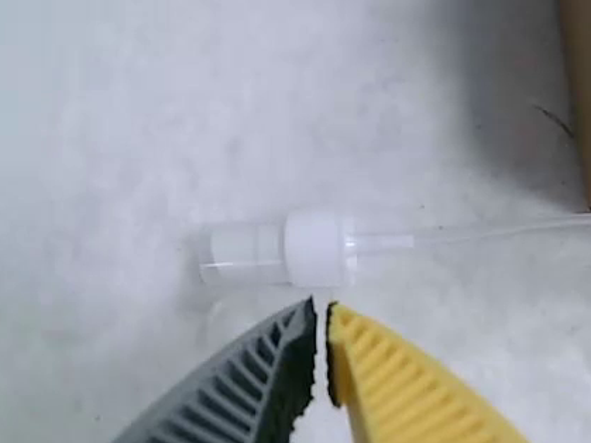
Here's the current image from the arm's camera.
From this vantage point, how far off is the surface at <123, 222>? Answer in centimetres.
20.9 centimeters.
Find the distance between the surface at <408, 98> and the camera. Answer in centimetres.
21.1 centimeters.
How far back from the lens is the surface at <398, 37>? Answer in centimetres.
22.4 centimeters.
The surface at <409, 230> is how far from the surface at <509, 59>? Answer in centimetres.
7.3 centimeters.
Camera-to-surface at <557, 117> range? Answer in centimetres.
19.8 centimeters.
